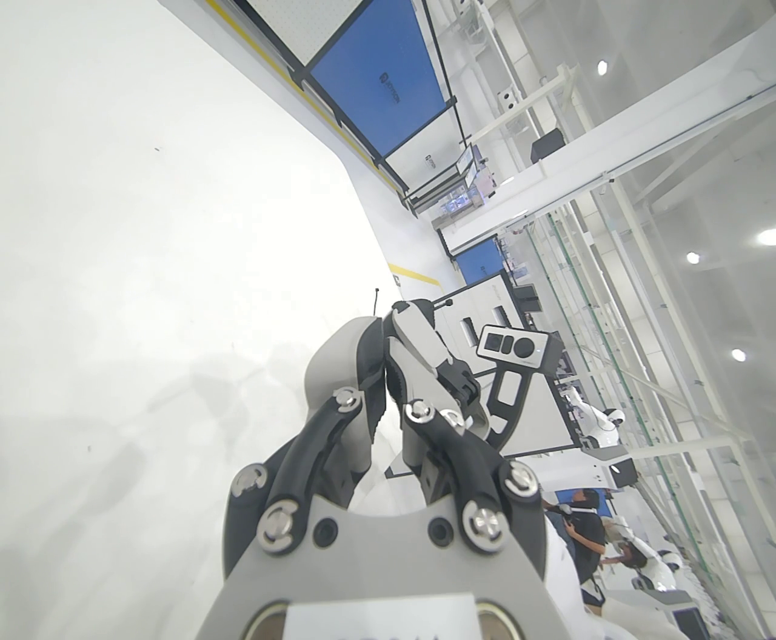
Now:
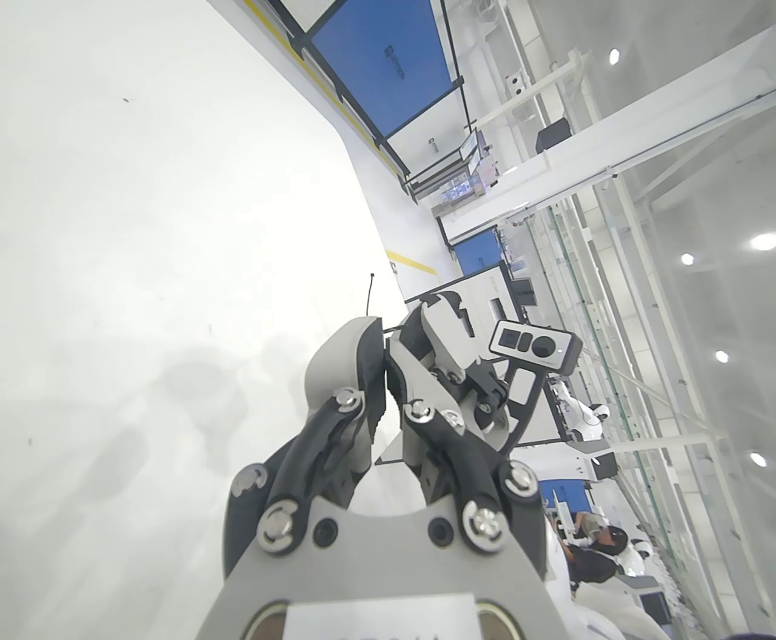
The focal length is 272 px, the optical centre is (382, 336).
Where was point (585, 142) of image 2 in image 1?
[579, 150]
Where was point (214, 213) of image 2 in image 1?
[232, 242]
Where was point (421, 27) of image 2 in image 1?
[413, 53]
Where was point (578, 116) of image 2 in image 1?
[571, 126]
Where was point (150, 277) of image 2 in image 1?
[181, 302]
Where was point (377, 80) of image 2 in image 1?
[374, 105]
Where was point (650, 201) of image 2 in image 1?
[649, 203]
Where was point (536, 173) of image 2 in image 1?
[532, 182]
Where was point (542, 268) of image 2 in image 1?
[545, 274]
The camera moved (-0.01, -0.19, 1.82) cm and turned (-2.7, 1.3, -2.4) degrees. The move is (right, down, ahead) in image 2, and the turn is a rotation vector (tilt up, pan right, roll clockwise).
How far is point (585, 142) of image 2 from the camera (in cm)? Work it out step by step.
Same point in image 1: (579, 150)
Lens distortion: small
Corrected for the turn = (579, 150) rotated by (2.7, -1.3, 2.4) degrees = (584, 142)
Shift in x = 584 - 585 = -1 px, too small to triangulate
Depth ≈ 302.7 cm
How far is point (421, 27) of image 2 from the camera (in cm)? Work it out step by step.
Same point in image 1: (413, 53)
Lens distortion: small
Corrected for the turn = (413, 53) rotated by (2.7, -1.3, 2.4) degrees = (421, 27)
Shift in x = 421 - 421 = 0 px, too small to triangulate
Depth ≈ 176.7 cm
